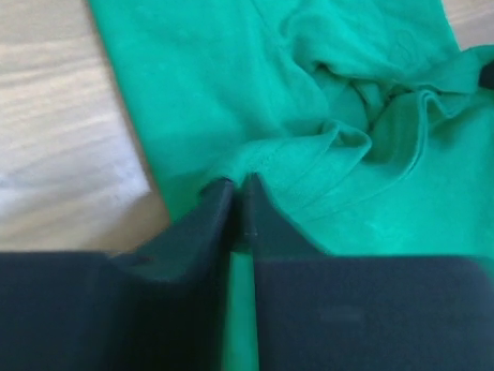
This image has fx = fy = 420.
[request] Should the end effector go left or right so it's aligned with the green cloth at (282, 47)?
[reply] Right.
